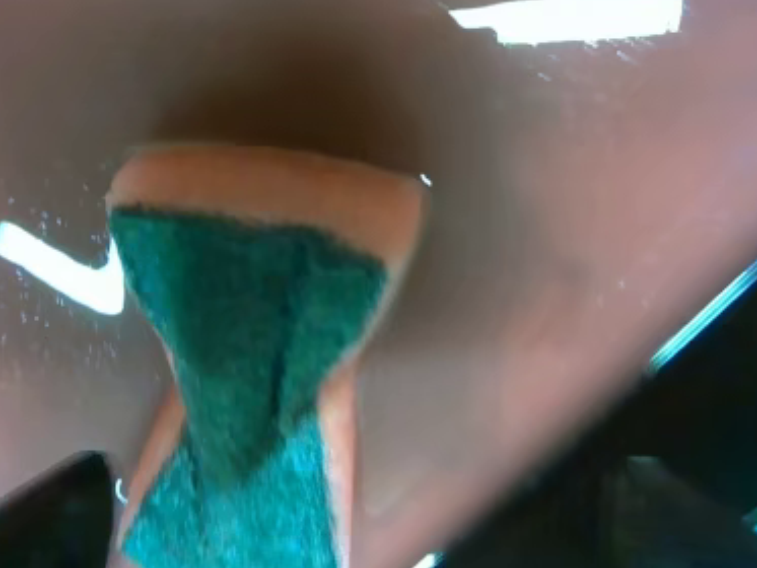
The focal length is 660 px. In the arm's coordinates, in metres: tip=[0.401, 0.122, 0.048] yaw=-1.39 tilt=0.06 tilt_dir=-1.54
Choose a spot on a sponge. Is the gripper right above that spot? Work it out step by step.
Sponge: pixel (264, 234)
Where the gripper would land: (357, 411)
Error right in the picture ≈ -0.013 m
Error up in the picture ≈ 0.032 m
Picture right, in the arm's axes = (cos(yaw), sin(yaw)) = (cos(-1.39), sin(-1.39)) = (0.180, -0.984)
Picture up, in the arm's axes = (-sin(yaw), cos(yaw)) = (0.984, 0.180)
Move = error right × picture right + error up × picture up = -0.013 × (0.180, -0.984) + 0.032 × (0.984, 0.180) = (0.029, 0.019) m
New position = tip + move = (0.401, 0.122) + (0.029, 0.019) = (0.430, 0.141) m
Distance to move = √(0.029² + 0.019²) = 0.035 m
Lined up (within 0.02 m)? 0.035 ≥ 0.02, so no
